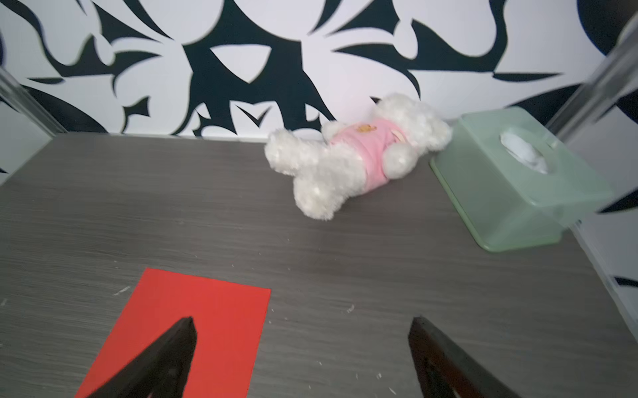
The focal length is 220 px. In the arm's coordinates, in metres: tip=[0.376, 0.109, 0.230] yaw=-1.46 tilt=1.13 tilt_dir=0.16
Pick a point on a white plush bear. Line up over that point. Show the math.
White plush bear: pixel (369, 154)
Going straight down, the gripper lands at: (329, 367)
Offset right in the image: about 0.075 m
Offset up in the image: about 0.238 m
Image right, in the arm's axes = (cos(yaw), sin(yaw)) = (cos(-1.46), sin(-1.46)) = (0.111, -0.994)
Image up, in the arm's axes = (-sin(yaw), cos(yaw)) = (0.994, 0.111)
Move = offset right * image right + offset up * image up = 0.075 * (0.111, -0.994) + 0.238 * (0.994, 0.111) = (0.245, -0.048) m
New position = tip + move = (0.376, 0.109) + (0.245, -0.048) = (0.621, 0.061) m
Distance to move = sqrt(0.245^2 + (-0.048)^2) = 0.250 m
Lined up before moving (within 0.02 m)? 0.250 >= 0.02, so no
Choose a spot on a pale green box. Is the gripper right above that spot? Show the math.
Pale green box: pixel (517, 206)
Going straight down, the gripper lands at: (329, 367)
Offset right in the image: about 0.247 m
Offset up in the image: about 0.152 m
Image right, in the arm's axes = (cos(yaw), sin(yaw)) = (cos(-1.46), sin(-1.46)) = (0.111, -0.994)
Image up, in the arm's axes = (-sin(yaw), cos(yaw)) = (0.994, 0.111)
Move = offset right * image right + offset up * image up = 0.247 * (0.111, -0.994) + 0.152 * (0.994, 0.111) = (0.179, -0.229) m
New position = tip + move = (0.376, 0.109) + (0.179, -0.229) = (0.555, -0.120) m
Distance to move = sqrt(0.179^2 + (-0.229)^2) = 0.291 m
Lined up (within 0.02 m)? 0.291 >= 0.02, so no
